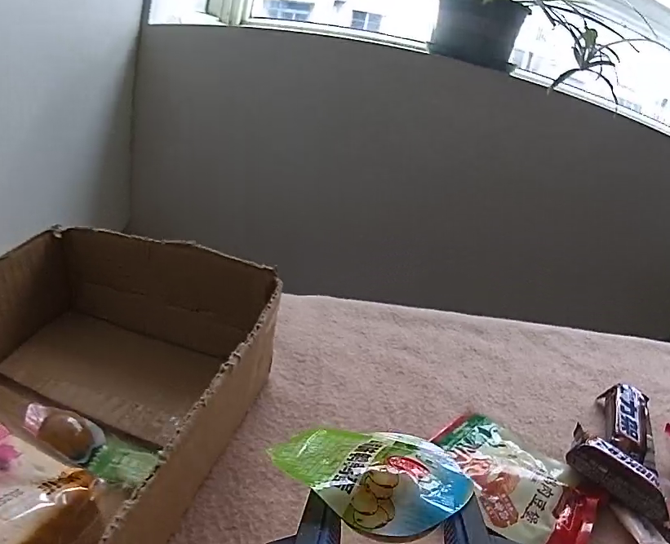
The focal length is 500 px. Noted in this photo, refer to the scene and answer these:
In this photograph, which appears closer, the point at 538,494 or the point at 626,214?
the point at 538,494

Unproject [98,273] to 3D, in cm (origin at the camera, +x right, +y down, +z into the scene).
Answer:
(-15.1, -0.5, 29.7)

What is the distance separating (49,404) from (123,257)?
9.9 cm

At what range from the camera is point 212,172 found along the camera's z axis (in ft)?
2.454

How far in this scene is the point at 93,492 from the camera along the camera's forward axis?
0.157 meters

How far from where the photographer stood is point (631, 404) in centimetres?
27.7

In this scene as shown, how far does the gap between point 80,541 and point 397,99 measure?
0.691 meters

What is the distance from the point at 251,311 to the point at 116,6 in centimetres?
51.4

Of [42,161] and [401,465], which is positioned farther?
[42,161]

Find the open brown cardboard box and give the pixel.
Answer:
(231, 350)

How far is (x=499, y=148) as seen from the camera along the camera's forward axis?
75.1 centimetres

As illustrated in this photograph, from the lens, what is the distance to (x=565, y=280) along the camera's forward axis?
0.861m

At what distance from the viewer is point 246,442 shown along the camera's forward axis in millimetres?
236

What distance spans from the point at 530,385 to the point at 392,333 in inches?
3.99

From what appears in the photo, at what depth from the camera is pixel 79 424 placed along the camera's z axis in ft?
0.689

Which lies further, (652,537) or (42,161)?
(42,161)

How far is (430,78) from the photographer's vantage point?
2.303ft

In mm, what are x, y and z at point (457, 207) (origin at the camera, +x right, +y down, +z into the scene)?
(194, -108, 792)
